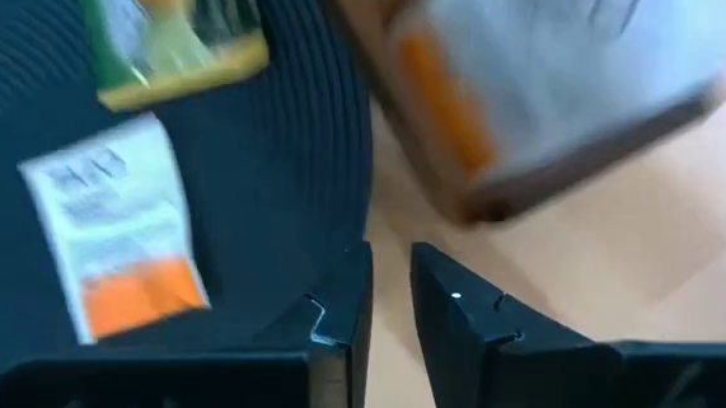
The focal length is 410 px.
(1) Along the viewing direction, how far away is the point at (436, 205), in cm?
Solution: Looks like 18 cm.
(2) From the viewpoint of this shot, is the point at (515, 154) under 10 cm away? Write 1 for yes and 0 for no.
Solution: 0
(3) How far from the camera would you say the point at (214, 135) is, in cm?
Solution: Roughly 18 cm.
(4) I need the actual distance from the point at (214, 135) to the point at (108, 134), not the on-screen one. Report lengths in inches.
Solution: The distance is about 2 in.
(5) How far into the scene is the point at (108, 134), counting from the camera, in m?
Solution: About 0.19 m from the camera.
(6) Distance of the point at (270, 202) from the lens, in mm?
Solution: The point at (270, 202) sits about 184 mm away.
